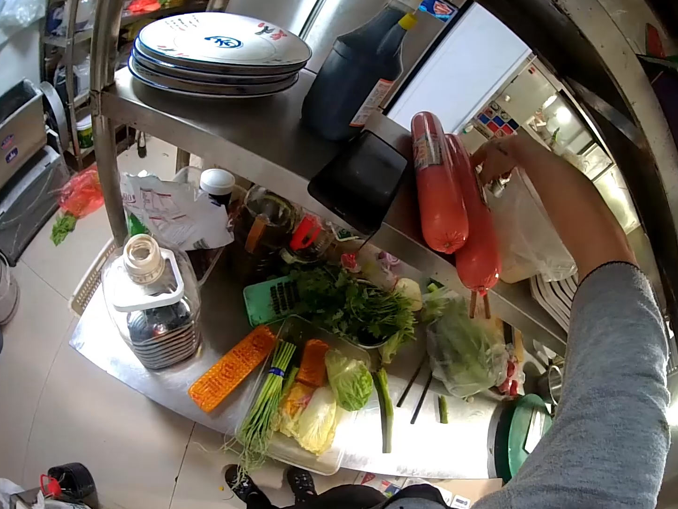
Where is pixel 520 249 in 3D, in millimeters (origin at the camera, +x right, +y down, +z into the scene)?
(233, -9, 318)

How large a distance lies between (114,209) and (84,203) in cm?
138.1

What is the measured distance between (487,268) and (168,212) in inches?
18.49

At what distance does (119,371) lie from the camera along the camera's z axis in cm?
44.2

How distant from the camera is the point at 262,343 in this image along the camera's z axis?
0.59m

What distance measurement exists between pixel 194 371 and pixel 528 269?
0.65m

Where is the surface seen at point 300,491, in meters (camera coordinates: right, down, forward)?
(-0.186, 1.114, 1.016)

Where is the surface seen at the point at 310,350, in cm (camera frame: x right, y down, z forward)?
(-6.4, 21.7, 62.4)

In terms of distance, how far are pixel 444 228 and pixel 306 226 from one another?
0.37 meters

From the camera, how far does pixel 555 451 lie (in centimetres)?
11.0

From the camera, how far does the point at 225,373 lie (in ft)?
1.70

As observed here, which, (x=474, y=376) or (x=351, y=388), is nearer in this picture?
(x=351, y=388)

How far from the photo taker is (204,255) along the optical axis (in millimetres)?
612

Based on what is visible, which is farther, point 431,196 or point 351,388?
point 351,388

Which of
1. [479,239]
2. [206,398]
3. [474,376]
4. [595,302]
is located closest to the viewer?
[595,302]

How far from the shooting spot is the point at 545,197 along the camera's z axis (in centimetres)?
27.0

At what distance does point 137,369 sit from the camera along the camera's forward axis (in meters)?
0.46

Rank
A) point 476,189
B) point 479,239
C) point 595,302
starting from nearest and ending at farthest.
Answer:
1. point 595,302
2. point 479,239
3. point 476,189

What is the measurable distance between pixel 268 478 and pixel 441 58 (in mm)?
2409

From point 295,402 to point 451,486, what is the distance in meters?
1.70

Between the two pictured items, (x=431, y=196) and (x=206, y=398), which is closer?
(x=431, y=196)

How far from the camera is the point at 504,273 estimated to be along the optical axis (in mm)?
370

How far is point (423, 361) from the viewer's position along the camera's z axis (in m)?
0.77
